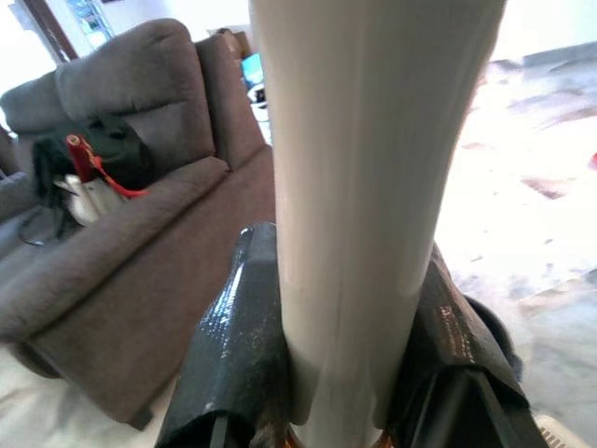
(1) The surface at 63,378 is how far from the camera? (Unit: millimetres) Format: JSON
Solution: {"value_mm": 844}
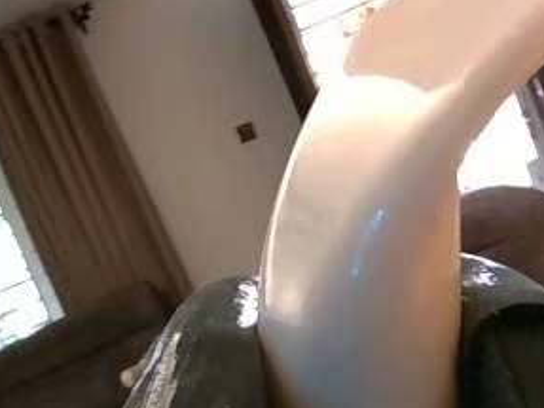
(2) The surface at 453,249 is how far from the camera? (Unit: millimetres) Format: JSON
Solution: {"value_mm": 71}
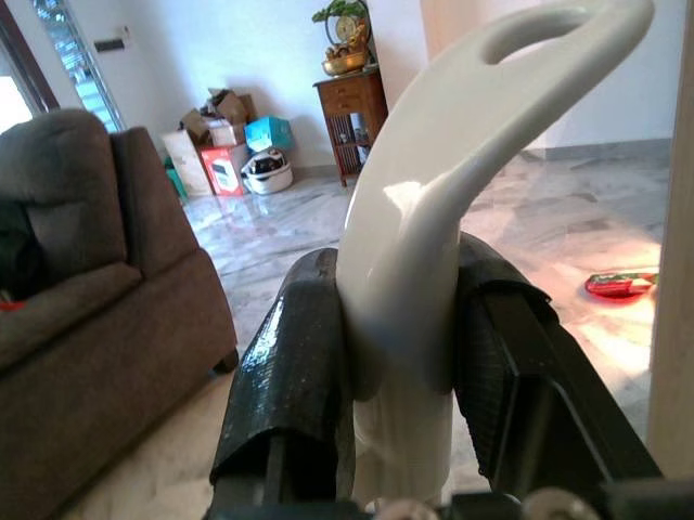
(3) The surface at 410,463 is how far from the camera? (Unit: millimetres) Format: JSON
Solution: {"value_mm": 92}
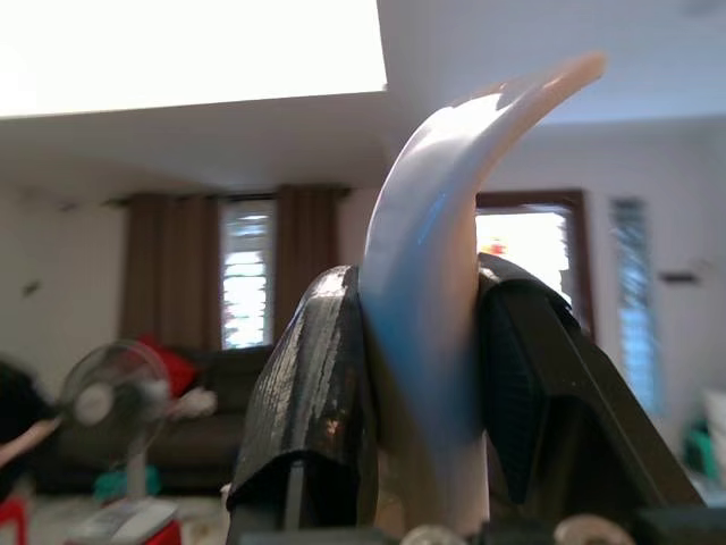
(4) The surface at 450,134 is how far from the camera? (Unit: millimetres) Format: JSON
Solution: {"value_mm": 70}
